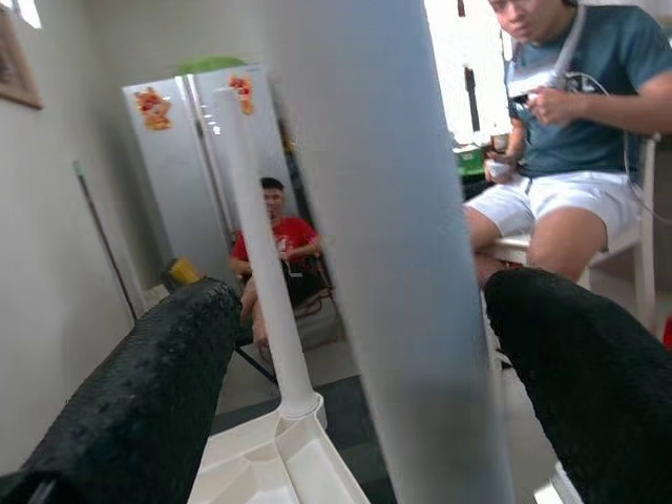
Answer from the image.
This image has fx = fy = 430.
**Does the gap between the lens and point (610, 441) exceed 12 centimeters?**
No.

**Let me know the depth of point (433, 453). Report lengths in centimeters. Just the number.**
8.9

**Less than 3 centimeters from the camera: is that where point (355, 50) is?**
No.

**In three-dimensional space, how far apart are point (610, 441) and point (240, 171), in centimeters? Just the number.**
44.8

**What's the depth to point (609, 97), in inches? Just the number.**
39.2

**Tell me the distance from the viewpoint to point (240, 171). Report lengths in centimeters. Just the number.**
47.0

